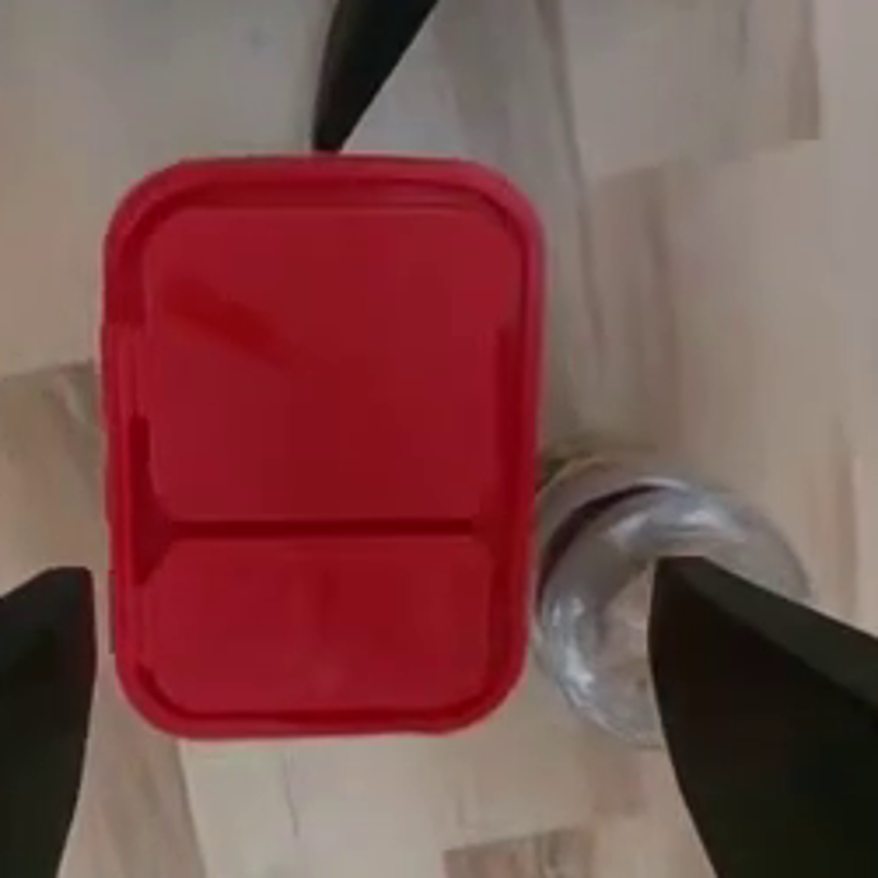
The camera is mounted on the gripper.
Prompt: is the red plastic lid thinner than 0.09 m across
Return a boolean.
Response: true

